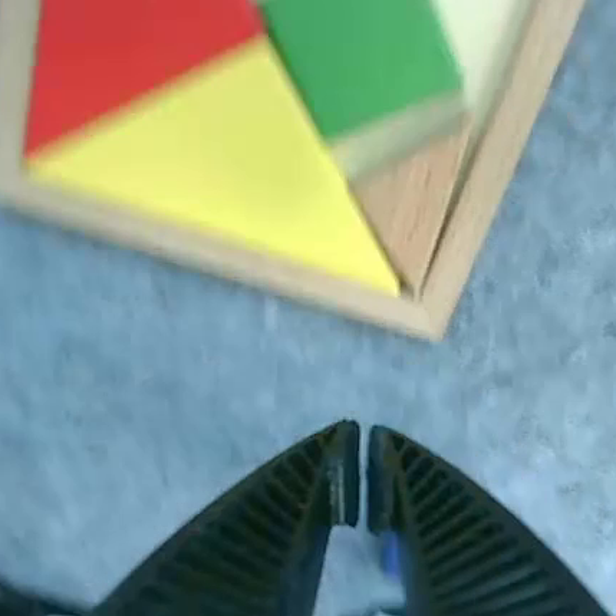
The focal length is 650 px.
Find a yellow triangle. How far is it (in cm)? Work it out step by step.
Location: (218, 154)
Edge pixels: (210, 233), (271, 45)
Apparent size = sqrt((271 - 210)**2 + (233 - 45)**2) = 198 px
Real size ~ 4.6 cm
Distance from the camera = focal length * real size / apparent size = 650 * 4.6 / 198 = 15.1 cm
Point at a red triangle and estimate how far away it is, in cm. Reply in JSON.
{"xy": [119, 35], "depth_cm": 14.1}
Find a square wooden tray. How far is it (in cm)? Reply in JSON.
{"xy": [420, 312], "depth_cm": 16.8}
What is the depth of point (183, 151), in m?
0.151
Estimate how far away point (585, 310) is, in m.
0.175
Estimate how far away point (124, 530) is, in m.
0.210
